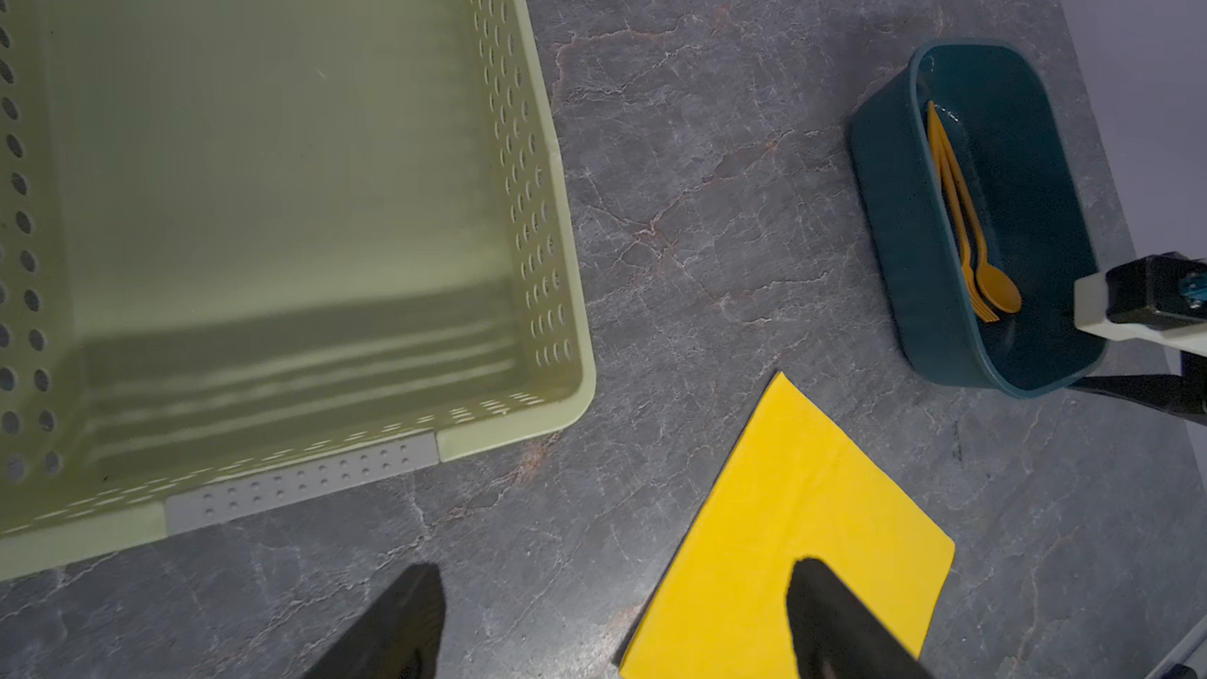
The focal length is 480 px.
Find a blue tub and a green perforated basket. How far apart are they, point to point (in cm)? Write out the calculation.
Blue tub: pixel (1025, 354), depth ≈ 39.8 cm
Green perforated basket: pixel (252, 301), depth ≈ 22.9 cm
Difference in the image plane ≈ 51.9 cm
Depth difference = 39.8 - 22.9 = 16.9 cm
Distance = sqrt(difference in the image plane^2 + depth difference^2) = sqrt(51.9^2 + 16.9^2) = 54.6 cm
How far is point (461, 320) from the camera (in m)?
0.26
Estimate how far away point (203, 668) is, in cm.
20.8
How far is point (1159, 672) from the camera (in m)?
0.44
